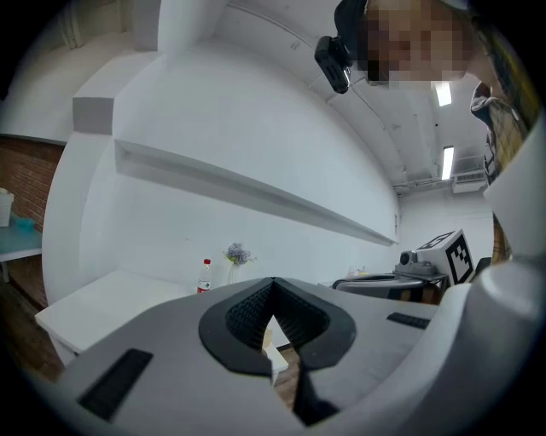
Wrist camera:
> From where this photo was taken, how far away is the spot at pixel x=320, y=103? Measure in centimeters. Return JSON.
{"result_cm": 138.8}
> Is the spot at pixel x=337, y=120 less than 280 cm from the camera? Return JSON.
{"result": true}
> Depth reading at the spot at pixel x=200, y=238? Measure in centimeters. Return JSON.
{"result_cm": 71.4}
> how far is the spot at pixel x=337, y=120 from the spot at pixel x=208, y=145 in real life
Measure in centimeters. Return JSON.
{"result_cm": 193.7}
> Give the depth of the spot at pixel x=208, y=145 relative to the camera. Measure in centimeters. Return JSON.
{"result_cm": 62.9}
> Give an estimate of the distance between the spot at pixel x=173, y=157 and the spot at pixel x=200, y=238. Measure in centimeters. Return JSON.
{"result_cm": 49.4}
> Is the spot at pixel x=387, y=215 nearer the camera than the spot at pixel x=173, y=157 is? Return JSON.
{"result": false}
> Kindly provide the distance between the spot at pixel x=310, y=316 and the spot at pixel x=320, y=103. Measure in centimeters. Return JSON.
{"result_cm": 218.7}
